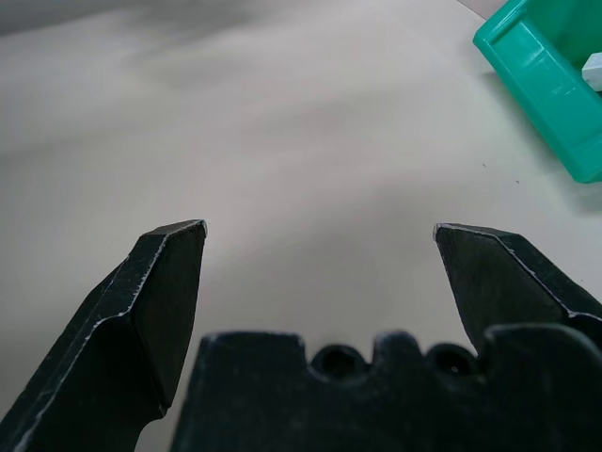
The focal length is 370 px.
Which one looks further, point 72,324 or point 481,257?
point 481,257

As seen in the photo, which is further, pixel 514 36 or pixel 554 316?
pixel 514 36

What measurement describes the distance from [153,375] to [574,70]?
241 millimetres

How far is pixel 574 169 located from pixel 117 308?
0.691 feet

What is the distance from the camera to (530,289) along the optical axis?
6.5cm

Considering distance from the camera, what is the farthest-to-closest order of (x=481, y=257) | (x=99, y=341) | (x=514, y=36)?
(x=514, y=36) → (x=481, y=257) → (x=99, y=341)

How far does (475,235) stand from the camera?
0.082 m

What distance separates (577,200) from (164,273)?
0.723 feet

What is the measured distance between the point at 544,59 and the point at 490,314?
0.195m

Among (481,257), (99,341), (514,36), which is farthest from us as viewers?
(514,36)

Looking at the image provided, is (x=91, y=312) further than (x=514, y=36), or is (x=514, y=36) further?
(x=514, y=36)

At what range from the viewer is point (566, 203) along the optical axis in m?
0.198

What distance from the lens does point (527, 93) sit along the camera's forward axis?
0.676 feet

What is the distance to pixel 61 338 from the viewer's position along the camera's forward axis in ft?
0.179

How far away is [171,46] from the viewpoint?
0.884 ft

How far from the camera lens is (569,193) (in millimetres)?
202

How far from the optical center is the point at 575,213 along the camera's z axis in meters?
0.195

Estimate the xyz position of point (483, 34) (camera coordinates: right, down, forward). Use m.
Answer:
(0.110, -0.112, 0.216)

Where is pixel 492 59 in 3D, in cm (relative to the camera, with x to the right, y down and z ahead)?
(11.8, -10.0, 22.1)

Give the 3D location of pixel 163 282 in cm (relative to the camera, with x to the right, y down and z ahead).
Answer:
(-2.5, 1.1, 6.9)

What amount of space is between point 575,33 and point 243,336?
263 millimetres

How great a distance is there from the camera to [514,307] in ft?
0.223
